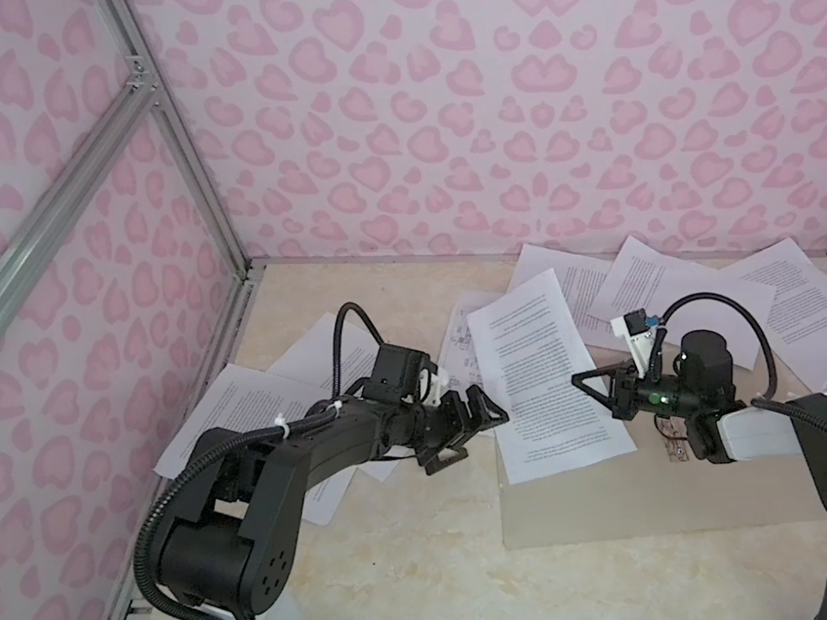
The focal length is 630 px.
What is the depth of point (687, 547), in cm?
87.6
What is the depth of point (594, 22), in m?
0.927
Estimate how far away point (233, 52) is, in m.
0.950
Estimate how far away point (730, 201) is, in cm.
116.9
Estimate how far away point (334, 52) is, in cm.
95.4
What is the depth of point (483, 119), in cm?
104.6
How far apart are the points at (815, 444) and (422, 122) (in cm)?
77.2
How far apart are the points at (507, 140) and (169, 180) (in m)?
0.565
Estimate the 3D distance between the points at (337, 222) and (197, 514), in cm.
79.5
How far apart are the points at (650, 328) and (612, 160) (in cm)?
36.9
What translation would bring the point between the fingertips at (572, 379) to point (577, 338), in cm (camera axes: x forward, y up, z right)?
-1.8, 6.2, 0.5
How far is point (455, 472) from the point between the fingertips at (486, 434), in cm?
7.6
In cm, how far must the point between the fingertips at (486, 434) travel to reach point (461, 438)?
9.9
